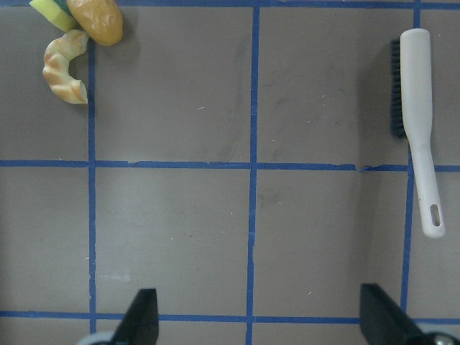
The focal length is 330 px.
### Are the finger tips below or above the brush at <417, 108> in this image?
In the image, the finger tips are below the brush at <417, 108>.

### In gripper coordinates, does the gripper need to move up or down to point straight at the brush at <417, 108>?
Move up.

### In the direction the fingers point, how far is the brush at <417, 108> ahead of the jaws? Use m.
Looks like 0.296 meters.

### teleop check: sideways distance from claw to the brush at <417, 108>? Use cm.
Close to 23.1 centimeters right.

